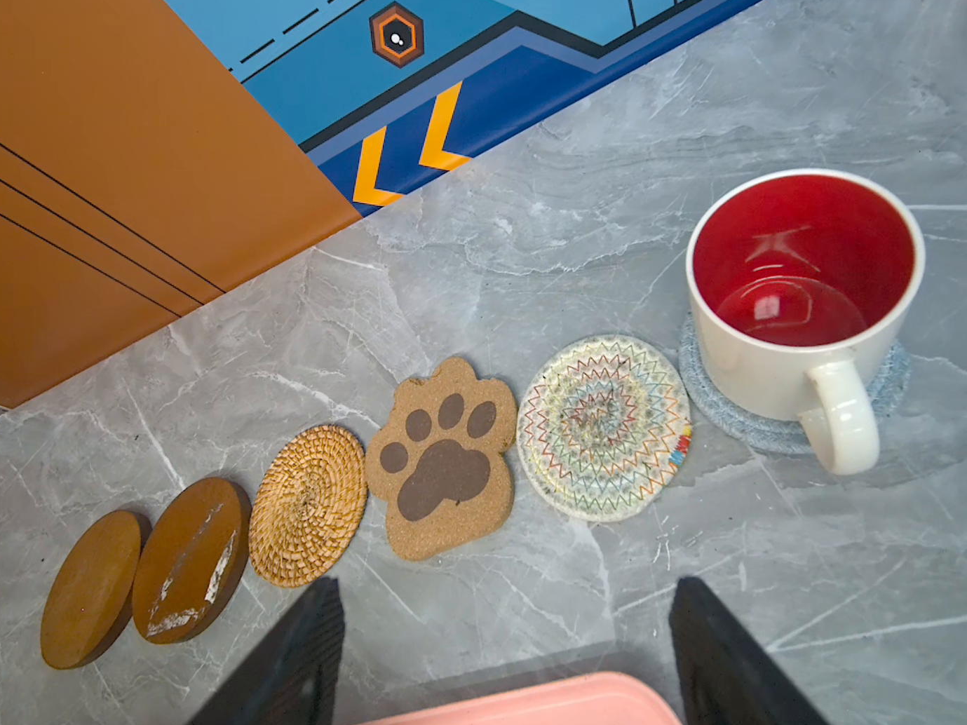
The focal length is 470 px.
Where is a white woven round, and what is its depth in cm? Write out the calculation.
Pixel: (604, 426)
Opposite edges: (540, 495), (667, 359)
Apparent size = sqrt((667 - 540)^2 + (495 - 359)^2) = 186 px
Real size ≈ 10.6 cm
Depth = focal length * real size / apparent size = 470 * 10.6 / 186 = 26.8 cm
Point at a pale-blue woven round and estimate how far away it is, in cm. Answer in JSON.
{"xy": [891, 391], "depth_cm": 22.6}
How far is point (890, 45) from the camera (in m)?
0.324
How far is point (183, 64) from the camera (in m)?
0.380
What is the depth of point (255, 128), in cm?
43.0
